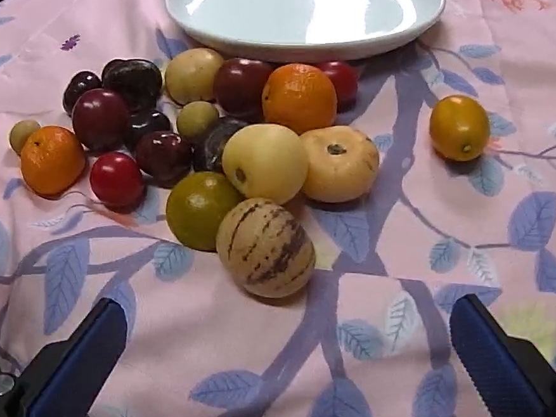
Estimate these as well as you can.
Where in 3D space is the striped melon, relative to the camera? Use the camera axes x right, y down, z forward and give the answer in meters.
[-0.009, 0.021, 0.140]
